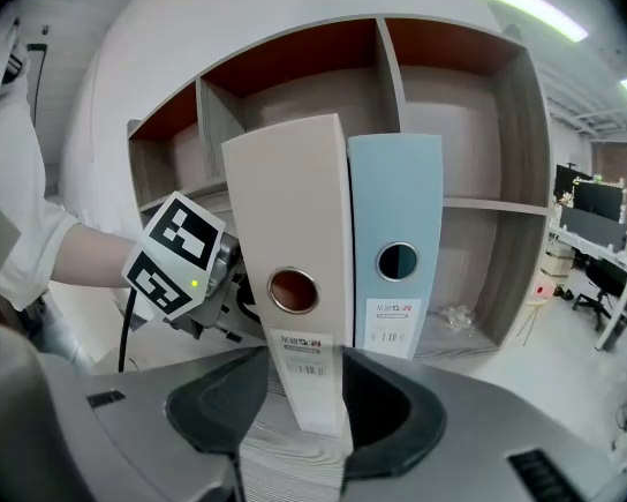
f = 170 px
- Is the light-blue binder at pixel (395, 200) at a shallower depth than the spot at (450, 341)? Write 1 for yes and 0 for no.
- 1
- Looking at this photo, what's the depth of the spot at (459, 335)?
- 28.9 cm.
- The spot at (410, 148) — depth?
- 8.7 cm.
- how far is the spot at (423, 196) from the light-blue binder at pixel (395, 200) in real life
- 1.7 cm.
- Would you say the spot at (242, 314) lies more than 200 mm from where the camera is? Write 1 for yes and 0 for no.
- 0
